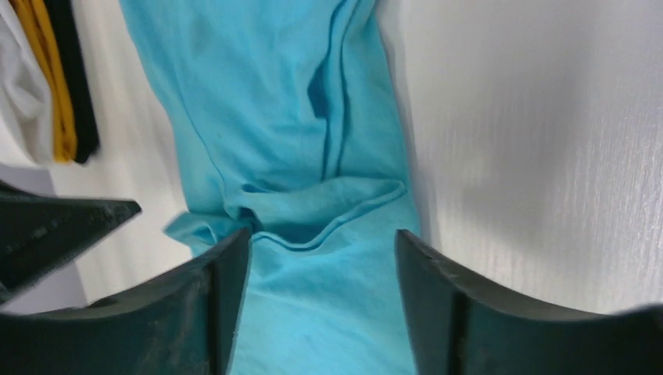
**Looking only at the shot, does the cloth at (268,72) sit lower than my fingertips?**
No.

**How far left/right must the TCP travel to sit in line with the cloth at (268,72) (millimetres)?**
Left 33 mm.

